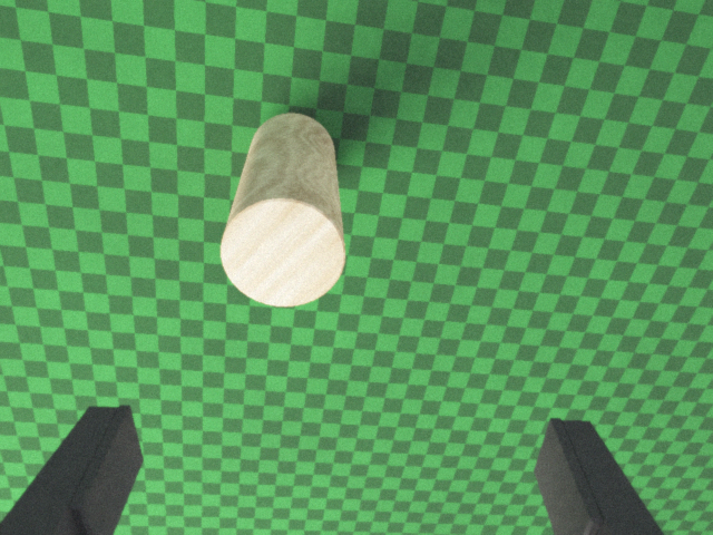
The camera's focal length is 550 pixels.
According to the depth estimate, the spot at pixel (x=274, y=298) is 6.3 inches from the camera.
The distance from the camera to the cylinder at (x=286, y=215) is 5.8 inches.
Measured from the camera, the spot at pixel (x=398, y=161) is 9.0 inches away.
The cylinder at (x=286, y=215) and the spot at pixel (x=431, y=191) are 4.2 inches apart.
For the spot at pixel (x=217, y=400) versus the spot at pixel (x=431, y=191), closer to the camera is the spot at pixel (x=431, y=191).
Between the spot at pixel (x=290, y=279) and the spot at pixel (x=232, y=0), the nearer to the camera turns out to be the spot at pixel (x=290, y=279).
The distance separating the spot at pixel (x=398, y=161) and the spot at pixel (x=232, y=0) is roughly 3.4 inches.
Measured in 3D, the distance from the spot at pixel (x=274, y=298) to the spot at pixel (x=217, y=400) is 6.1 inches.
